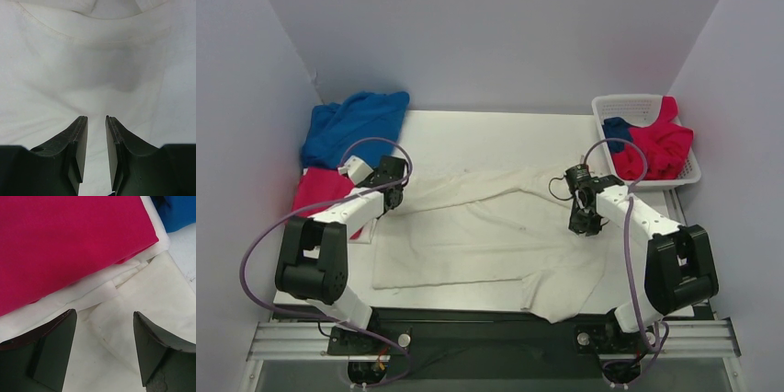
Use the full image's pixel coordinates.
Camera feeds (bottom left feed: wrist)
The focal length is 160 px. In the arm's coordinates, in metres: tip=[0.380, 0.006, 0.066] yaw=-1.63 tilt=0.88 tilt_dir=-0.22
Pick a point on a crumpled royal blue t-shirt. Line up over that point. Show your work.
Crumpled royal blue t-shirt: pixel (192, 210)
Going straight down, the gripper lands at: (98, 308)
Error right in the picture ~ 0.086 m
Error up in the picture ~ 0.102 m
Picture right, in the arm's axes = (cos(yaw), sin(yaw)) = (cos(-1.63), sin(-1.63)) = (-0.059, -0.998)
Picture up, in the arm's axes = (-sin(yaw), cos(yaw)) = (0.998, -0.059)
Move = error right * picture right + error up * picture up = 0.086 * (-0.059, -0.998) + 0.102 * (0.998, -0.059) = (0.097, -0.092) m
Target = tip + move = (0.380, 0.006) + (0.097, -0.092) = (0.477, -0.086) m
Distance to move = sqrt(0.097**2 + (-0.092)**2) = 0.134 m
Lined up before moving (within 0.02 m)? 0.134 >= 0.02, so no
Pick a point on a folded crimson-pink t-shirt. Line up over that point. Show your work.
Folded crimson-pink t-shirt: pixel (53, 249)
Going straight down, the gripper lands at: (98, 308)
Error right in the picture ~ -0.044 m
Error up in the picture ~ 0.057 m
Picture right, in the arm's axes = (cos(yaw), sin(yaw)) = (cos(-1.63), sin(-1.63)) = (-0.059, -0.998)
Picture up, in the arm's axes = (-sin(yaw), cos(yaw)) = (0.998, -0.059)
Move = error right * picture right + error up * picture up = -0.044 * (-0.059, -0.998) + 0.057 * (0.998, -0.059) = (0.059, 0.041) m
Target = tip + move = (0.380, 0.006) + (0.059, 0.041) = (0.439, 0.047) m
Distance to move = sqrt(0.059**2 + 0.041**2) = 0.072 m
Lined up before moving (within 0.02 m)? 0.072 >= 0.02, so no
